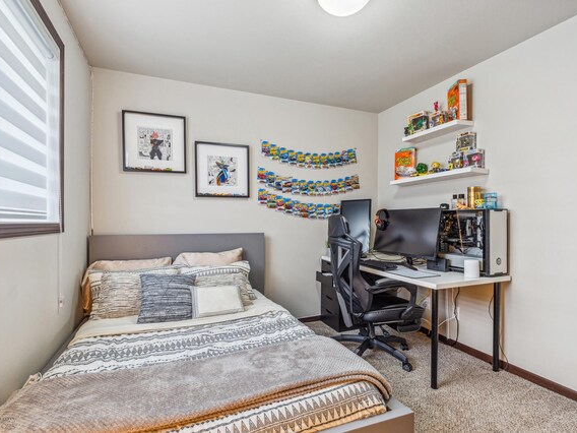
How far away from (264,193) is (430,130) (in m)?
1.73

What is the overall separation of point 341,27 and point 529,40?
1.44 metres

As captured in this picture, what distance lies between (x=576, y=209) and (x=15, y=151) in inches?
129

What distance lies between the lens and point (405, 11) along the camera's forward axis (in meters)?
1.95

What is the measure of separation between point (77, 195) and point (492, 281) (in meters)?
3.20

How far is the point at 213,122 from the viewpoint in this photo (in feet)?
9.94

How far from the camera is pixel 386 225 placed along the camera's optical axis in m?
3.16

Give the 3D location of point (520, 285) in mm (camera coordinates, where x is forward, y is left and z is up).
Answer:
(2365, -1794, -531)

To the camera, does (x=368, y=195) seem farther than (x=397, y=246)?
Yes

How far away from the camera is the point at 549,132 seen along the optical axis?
7.18 feet

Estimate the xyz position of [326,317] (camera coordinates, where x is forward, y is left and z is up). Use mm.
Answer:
(3373, -424, -1133)

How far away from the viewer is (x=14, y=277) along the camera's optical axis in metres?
1.33

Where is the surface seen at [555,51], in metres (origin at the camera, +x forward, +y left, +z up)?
(2.14, -1.86, 1.16)

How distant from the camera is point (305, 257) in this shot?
3449 millimetres

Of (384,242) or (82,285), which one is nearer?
(82,285)

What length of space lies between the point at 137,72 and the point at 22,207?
5.97 ft

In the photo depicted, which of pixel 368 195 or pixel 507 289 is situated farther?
pixel 368 195

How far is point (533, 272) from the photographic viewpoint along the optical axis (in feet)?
7.48

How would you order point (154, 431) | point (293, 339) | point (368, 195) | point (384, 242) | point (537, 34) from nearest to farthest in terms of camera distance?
point (154, 431) < point (293, 339) < point (537, 34) < point (384, 242) < point (368, 195)

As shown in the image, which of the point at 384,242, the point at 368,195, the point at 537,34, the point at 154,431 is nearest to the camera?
the point at 154,431

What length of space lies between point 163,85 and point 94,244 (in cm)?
159

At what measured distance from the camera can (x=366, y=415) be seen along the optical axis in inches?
47.3

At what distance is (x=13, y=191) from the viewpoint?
1361 mm
